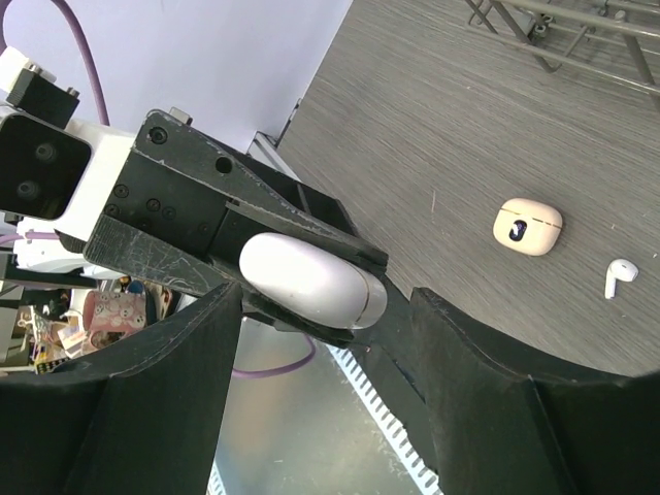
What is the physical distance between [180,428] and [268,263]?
6.4cm

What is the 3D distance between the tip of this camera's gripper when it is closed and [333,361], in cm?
38.1

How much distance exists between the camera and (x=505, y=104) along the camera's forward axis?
1.272 feet

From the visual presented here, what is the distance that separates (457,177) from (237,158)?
0.943 feet

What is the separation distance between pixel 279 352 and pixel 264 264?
0.47 metres

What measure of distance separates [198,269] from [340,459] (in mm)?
398

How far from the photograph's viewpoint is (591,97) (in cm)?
33.4

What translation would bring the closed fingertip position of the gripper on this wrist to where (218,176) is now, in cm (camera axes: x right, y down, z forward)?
(-4.6, -4.8, 2.4)

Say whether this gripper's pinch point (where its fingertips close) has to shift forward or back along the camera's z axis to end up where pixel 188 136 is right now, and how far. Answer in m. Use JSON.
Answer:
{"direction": "forward", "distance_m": 0.026}

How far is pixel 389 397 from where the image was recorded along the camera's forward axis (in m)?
0.44

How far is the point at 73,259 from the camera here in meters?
0.40

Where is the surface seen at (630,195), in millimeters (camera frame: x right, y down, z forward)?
(229, -39, 306)

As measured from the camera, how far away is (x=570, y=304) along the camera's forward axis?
32.6 centimetres

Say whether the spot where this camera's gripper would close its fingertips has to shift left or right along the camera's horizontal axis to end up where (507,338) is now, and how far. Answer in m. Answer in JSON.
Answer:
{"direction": "right", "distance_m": 0.044}

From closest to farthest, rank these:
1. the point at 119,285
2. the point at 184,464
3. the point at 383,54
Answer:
the point at 184,464 → the point at 383,54 → the point at 119,285

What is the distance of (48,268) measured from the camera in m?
0.42

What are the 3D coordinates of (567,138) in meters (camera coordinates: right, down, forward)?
(0.202, -0.093, 0.343)

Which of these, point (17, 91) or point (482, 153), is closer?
point (17, 91)

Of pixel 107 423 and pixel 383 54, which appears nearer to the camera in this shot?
pixel 107 423

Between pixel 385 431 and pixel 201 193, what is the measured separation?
0.35 meters

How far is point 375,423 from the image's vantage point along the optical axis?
44.8 cm

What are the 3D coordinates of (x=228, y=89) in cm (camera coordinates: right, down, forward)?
(-16.5, -25.2, 64.2)

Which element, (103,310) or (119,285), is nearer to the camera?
(103,310)

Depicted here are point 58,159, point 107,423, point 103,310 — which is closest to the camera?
point 107,423

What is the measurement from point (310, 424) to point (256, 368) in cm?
14.3

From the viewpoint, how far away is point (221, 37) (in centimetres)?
58.8

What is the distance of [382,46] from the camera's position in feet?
1.71
